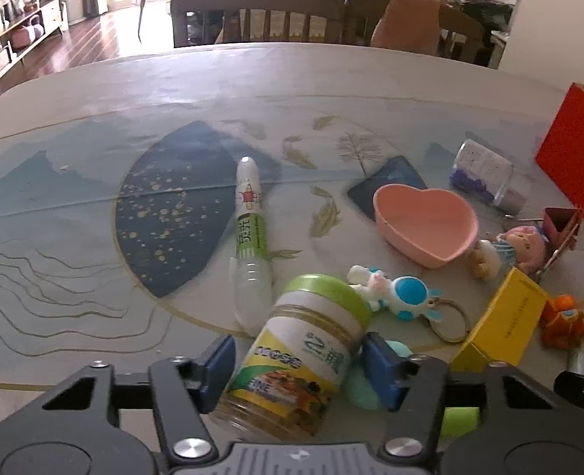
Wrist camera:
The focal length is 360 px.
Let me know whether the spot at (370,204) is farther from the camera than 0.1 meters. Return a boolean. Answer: True
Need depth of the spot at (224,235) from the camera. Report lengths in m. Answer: 0.232 meters from the camera.
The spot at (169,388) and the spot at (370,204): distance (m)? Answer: It comes to 0.210 meters.
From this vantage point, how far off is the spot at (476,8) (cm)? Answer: Roughly 252.7 centimeters from the viewpoint.
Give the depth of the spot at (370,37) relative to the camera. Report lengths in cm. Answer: About 92.1 centimeters.
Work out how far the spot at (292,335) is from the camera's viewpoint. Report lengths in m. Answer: It's 0.136 meters away.
